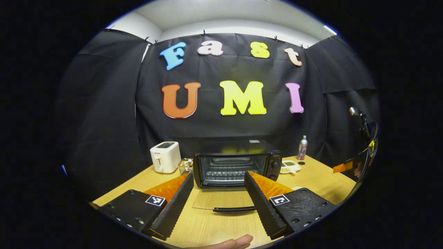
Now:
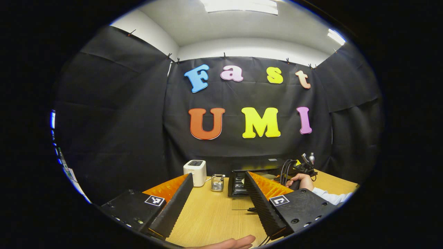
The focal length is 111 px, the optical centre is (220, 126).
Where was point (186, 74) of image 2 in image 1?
[161, 53]
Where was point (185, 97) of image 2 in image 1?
[159, 75]
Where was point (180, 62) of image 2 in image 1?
[157, 44]
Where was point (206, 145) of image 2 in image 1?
[180, 124]
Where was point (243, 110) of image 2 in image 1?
[221, 83]
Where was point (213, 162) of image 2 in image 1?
[188, 144]
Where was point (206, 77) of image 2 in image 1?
[182, 54]
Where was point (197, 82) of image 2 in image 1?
[173, 59]
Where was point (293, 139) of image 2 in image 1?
[281, 118]
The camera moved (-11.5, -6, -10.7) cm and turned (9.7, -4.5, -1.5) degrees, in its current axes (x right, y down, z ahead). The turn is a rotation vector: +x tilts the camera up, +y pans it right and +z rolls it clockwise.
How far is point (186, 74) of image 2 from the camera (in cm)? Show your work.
Match in image 1: (161, 53)
Lens distortion: too large to triangulate
Depth ≈ 95.7 cm
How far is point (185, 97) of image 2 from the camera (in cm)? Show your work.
Match in image 1: (159, 75)
Lens distortion: too large to triangulate
Depth ≈ 93.5 cm
